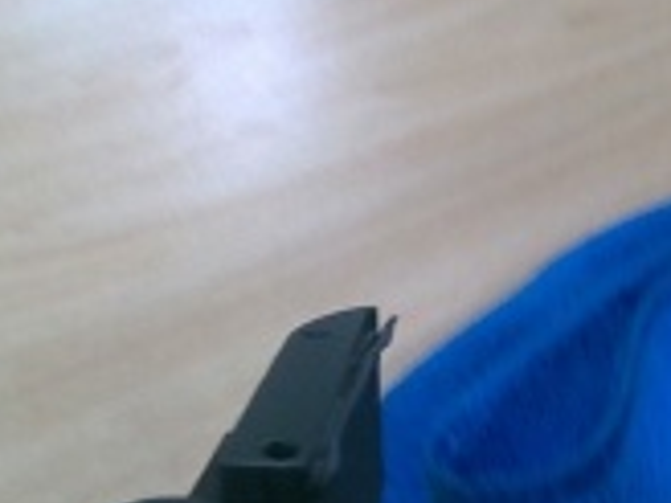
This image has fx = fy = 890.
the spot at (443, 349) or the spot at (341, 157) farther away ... the spot at (341, 157)
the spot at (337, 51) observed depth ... 12.1 inches
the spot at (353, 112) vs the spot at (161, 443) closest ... the spot at (161, 443)
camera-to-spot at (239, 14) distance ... 12.5 inches
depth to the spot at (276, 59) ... 11.9 inches
